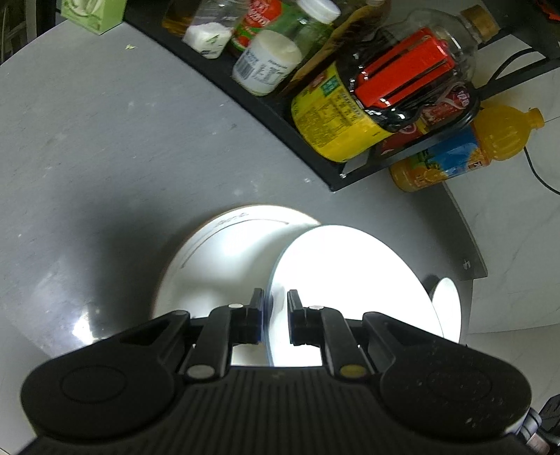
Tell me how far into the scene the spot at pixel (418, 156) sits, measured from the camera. Roughly 0.350 m from the viewpoint.
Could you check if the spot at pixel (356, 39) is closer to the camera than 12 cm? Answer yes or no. No.
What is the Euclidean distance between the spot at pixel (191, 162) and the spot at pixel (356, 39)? 0.201 m
